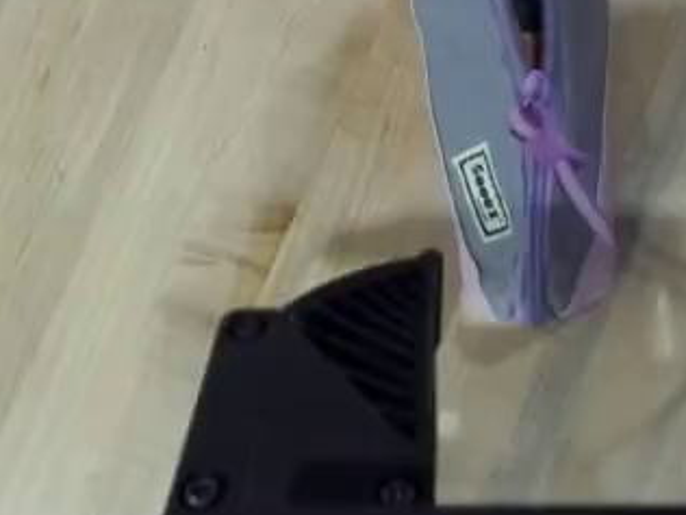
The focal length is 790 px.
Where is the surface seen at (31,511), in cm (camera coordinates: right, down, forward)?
(-15.0, 12.3, 41.2)

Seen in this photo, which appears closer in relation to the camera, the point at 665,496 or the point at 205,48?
the point at 665,496

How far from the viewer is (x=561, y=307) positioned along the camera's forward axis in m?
0.338

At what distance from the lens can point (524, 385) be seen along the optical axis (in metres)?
0.372

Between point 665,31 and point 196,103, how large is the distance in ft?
0.773

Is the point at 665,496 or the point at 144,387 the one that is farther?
the point at 144,387

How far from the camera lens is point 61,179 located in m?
0.418

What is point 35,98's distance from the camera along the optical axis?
42.3cm

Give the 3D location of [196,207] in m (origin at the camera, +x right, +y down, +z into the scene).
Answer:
(-0.072, -0.025, 0.405)

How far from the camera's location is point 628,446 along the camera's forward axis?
0.362 metres

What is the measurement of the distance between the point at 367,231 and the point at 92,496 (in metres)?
0.185

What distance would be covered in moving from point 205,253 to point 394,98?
0.121 metres

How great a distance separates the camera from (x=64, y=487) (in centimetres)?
40.9

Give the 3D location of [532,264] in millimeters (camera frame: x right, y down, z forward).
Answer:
(76, 3, 310)

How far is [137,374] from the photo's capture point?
15.98 inches

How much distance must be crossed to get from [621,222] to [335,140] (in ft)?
0.479

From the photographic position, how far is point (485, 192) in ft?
1.059

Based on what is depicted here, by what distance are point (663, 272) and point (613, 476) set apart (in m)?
0.099

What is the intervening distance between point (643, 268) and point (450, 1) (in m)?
0.156

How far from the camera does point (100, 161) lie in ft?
1.363

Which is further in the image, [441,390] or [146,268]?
[146,268]

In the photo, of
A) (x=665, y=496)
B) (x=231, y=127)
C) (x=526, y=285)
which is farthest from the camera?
(x=231, y=127)

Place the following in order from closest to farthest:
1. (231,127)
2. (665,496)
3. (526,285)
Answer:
(526,285), (665,496), (231,127)
